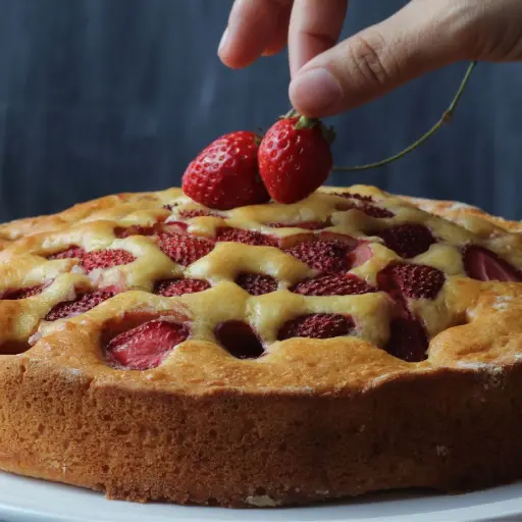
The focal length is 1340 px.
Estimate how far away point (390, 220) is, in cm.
49.4
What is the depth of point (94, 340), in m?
0.41
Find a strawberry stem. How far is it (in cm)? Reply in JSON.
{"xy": [422, 138], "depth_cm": 49.3}
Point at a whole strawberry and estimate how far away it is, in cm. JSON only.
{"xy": [295, 158], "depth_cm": 47.1}
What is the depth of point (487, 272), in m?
0.46
